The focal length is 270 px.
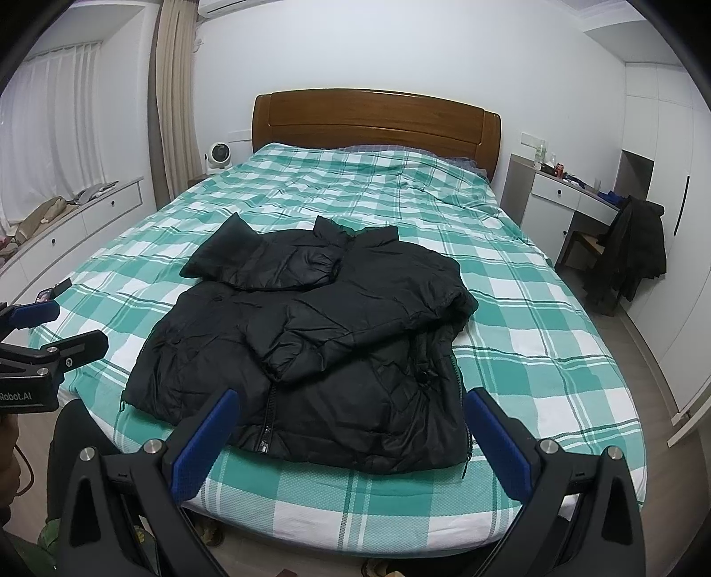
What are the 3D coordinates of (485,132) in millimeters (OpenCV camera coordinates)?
(927, -1188, 1435)

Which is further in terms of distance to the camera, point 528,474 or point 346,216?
point 346,216

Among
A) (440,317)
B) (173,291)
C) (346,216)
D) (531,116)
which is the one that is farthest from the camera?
(531,116)

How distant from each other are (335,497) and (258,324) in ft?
0.73

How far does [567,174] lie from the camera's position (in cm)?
134.6

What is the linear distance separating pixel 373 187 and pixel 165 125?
185.8 centimetres

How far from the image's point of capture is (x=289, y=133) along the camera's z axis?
1671mm

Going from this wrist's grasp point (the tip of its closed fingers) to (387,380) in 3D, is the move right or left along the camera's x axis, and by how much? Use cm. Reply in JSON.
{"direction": "right", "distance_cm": 4.0}

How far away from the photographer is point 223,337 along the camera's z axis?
1.105 feet

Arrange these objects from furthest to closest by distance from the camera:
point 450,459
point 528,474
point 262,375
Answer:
point 262,375, point 450,459, point 528,474

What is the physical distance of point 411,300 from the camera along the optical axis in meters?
0.37

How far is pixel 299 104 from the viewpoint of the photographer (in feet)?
5.08

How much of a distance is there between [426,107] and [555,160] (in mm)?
1062

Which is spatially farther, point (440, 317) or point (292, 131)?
point (292, 131)

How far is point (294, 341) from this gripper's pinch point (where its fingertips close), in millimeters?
179

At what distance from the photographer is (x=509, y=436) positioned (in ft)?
0.24

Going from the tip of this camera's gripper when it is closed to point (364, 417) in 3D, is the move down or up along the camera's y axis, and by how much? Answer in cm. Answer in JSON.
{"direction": "down", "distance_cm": 8.1}

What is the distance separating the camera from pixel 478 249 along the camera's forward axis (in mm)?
726

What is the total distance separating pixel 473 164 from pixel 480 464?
1.83m

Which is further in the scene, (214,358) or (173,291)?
(173,291)

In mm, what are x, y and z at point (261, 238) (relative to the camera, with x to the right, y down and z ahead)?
(-203, -151, 578)

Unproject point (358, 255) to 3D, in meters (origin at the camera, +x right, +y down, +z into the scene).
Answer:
(0.016, -0.109, 0.591)

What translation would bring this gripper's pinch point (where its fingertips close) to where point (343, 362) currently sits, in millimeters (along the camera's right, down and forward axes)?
(-10, 27, 170)

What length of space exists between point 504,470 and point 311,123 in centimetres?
207.9

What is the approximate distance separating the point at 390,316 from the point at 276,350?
143mm

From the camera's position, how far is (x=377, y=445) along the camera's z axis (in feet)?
0.85

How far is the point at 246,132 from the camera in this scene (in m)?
1.80
